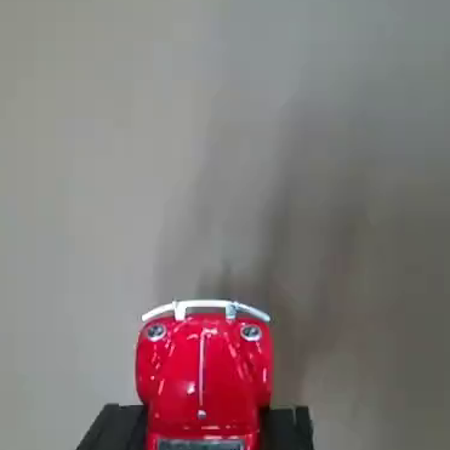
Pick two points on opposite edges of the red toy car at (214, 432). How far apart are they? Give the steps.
Physical size ≈ 2.9 cm
Opposite edges: (148, 432), (258, 432)
Size in pixels = 258 - 148 = 110 px
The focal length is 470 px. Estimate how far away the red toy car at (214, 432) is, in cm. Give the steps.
Depth = focal length · physical size / size in pixels = 470 · 2.9 / 110 = 12.4 cm
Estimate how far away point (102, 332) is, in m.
0.22
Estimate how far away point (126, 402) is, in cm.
22.3
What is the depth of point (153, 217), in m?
0.21
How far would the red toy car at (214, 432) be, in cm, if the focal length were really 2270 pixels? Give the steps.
Depth = focal length · physical size / size in pixels = 2270 · 2.9 / 110 = 59.8 cm
